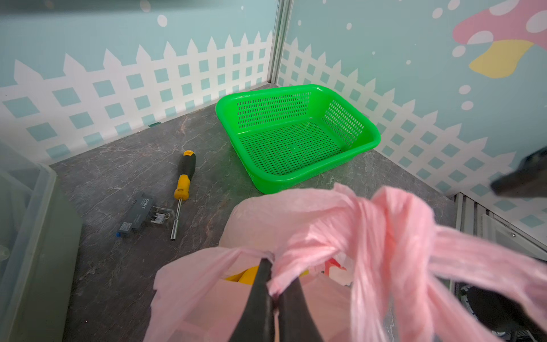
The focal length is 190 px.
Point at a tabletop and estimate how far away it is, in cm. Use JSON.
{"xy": [124, 165], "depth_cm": 40.1}
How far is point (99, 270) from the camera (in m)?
0.283
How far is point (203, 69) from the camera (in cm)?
56.2
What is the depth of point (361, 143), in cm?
53.2
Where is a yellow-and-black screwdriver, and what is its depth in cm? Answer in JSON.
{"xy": [182, 187], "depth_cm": 36.7}
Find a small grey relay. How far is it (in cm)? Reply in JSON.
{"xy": [137, 218], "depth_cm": 31.8}
